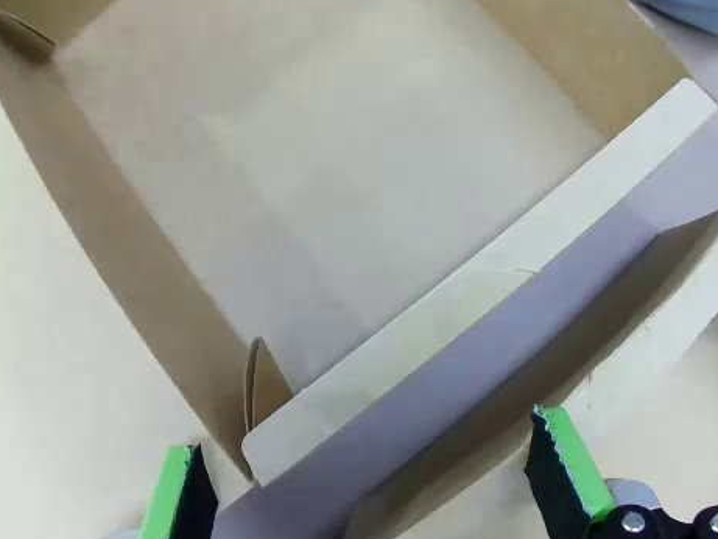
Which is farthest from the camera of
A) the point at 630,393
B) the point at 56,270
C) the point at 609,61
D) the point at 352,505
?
the point at 352,505

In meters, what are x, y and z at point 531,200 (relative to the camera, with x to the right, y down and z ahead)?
(0.077, -0.031, 0.242)

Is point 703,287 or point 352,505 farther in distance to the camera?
point 352,505

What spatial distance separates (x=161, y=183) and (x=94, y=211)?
6.3cm

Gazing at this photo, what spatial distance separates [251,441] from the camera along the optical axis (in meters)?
0.15

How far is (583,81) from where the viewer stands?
8.94 inches

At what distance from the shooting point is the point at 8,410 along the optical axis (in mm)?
159

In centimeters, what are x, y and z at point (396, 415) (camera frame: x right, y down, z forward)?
(1.6, 6.2, 23.6)

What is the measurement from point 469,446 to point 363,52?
0.600ft

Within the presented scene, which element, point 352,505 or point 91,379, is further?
point 352,505

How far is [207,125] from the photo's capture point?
25.9 centimetres

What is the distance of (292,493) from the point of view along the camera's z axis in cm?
23.5

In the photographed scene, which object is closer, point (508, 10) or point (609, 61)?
point (609, 61)

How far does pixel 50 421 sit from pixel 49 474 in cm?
1.8

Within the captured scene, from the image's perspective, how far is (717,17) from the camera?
22.8 centimetres

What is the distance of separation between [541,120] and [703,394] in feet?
0.49

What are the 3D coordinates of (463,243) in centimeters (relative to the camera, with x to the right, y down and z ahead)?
(4.5, -1.1, 24.3)

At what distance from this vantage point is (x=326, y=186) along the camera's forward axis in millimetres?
251

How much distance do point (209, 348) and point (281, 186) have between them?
0.09m

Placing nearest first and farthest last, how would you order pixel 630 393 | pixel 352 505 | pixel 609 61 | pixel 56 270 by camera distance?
1. pixel 630 393
2. pixel 56 270
3. pixel 609 61
4. pixel 352 505

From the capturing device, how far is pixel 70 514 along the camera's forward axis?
0.15 meters

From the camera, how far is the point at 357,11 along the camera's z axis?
0.26m

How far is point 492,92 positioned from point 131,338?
188mm
